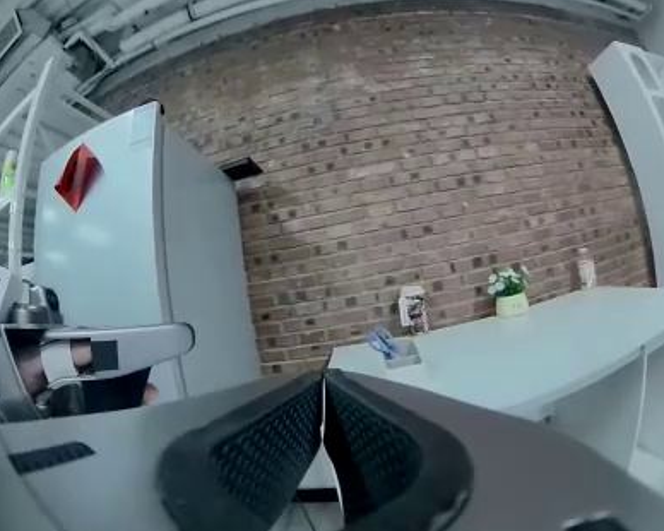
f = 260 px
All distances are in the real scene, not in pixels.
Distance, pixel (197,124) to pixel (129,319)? 109.5 cm.
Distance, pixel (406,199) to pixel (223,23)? 154.7 cm.
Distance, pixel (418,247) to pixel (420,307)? 24.8 cm.
